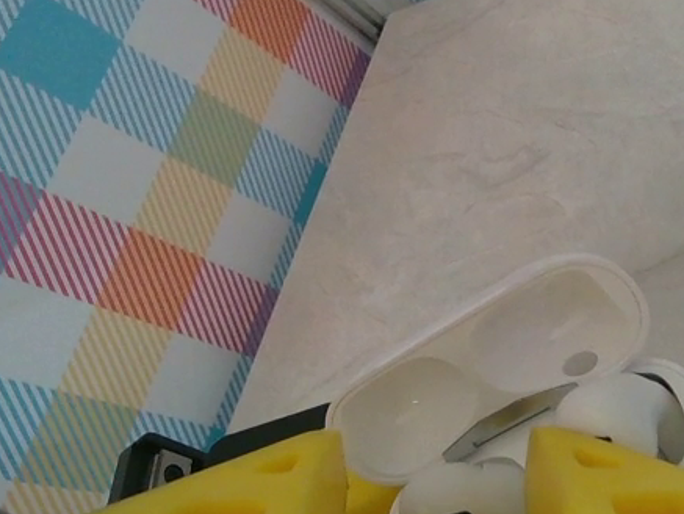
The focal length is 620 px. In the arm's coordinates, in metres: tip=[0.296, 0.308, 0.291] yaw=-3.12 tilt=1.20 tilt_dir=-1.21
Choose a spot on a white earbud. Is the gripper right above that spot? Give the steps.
White earbud: pixel (459, 508)
Going straight down, the gripper lands at: (458, 468)
Gap right in the picture ≈ 0.000 m
Gap up in the picture ≈ -0.006 m
Picture right, in the arm's axes = (cos(yaw), sin(yaw)) = (cos(-3.12), sin(-3.12)) = (-1.000, -0.022)
Picture up, in the arm's axes = (-sin(yaw), cos(yaw)) = (0.022, -1.000)
Move = gap right × picture right + gap up × picture up = 0.000 × (-1.000, -0.022) + (-0.006) × (0.022, -1.000) = (0.000, 0.006) m
Goal = tip + move = (0.296, 0.308) + (0.000, 0.006) = (0.296, 0.314) m
Length of the move = √(0.000² + 0.006²) = 0.006 m
Lined up (within 0.02 m)? 0.006 < 0.02, so yes
